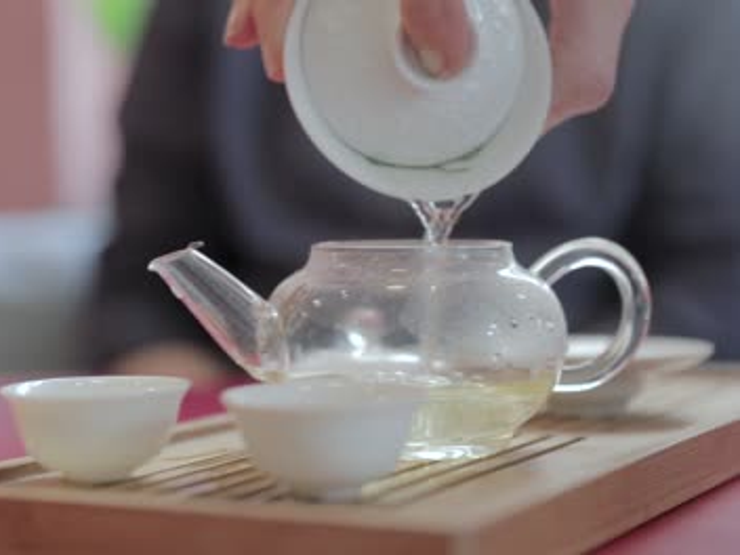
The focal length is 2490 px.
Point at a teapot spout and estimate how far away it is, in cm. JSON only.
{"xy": [228, 312], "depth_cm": 83.0}
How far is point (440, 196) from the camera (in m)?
0.817
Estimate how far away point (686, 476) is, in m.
0.810
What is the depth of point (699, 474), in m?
0.821
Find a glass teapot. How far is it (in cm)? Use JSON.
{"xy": [419, 326], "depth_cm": 80.8}
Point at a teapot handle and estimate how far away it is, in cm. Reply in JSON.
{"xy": [627, 305], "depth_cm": 89.8}
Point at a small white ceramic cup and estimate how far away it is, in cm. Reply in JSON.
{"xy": [324, 432], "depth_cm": 69.5}
